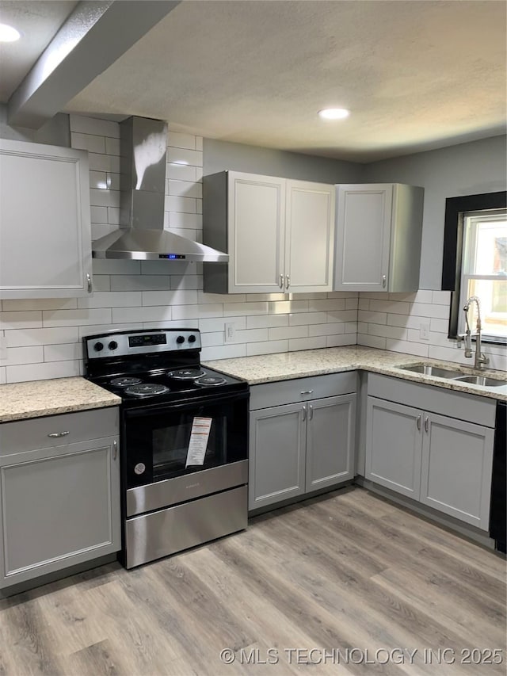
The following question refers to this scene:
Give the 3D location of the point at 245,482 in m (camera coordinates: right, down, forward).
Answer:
(-0.05, 0.84, 3.00)

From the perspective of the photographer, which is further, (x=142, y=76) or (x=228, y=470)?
(x=228, y=470)

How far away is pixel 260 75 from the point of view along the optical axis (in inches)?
86.0

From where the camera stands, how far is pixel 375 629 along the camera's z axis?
2.21 metres

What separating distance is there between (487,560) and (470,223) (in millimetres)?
2094

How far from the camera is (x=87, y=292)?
2695 millimetres

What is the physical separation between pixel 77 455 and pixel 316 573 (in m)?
1.33

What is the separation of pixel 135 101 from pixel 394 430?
7.94 ft

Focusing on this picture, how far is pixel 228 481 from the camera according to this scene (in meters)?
2.93

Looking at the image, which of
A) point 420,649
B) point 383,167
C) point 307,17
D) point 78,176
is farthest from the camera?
point 383,167

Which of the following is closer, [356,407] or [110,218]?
[110,218]

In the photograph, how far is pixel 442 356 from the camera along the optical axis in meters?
3.61

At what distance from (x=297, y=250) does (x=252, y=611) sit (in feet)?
7.12

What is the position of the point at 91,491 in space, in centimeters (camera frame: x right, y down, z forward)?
(-79, 75, 250)

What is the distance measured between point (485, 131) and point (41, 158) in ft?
8.26

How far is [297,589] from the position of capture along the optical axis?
8.13ft

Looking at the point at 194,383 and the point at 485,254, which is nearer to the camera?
the point at 194,383

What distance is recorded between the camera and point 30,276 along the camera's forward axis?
2.52 metres

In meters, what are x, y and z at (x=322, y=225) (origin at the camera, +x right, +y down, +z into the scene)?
(0.48, -0.78, 3.58)

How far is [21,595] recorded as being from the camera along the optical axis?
94.7 inches

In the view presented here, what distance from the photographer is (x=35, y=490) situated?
92.6 inches

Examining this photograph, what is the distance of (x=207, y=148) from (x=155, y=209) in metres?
0.65

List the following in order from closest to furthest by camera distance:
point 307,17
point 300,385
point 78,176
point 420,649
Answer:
point 307,17 → point 420,649 → point 78,176 → point 300,385
